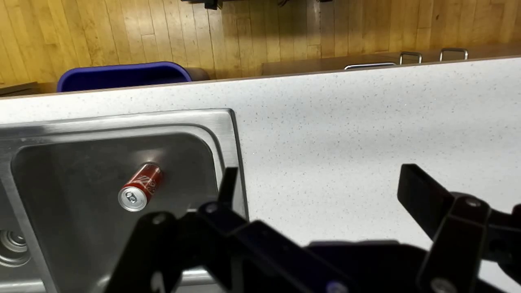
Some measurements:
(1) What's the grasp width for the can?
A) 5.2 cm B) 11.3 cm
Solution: A)
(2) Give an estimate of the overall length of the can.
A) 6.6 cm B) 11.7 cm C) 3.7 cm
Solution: B)
